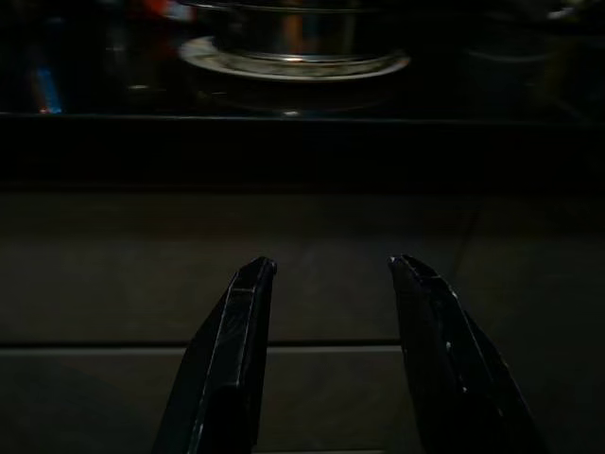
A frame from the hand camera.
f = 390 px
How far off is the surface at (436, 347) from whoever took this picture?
75 millimeters.

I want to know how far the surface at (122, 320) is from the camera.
363 millimeters.

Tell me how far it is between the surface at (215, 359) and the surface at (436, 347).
42 millimeters.

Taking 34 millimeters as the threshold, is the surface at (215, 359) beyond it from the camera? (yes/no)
Yes.

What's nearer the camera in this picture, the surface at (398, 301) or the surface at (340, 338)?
The surface at (398, 301).

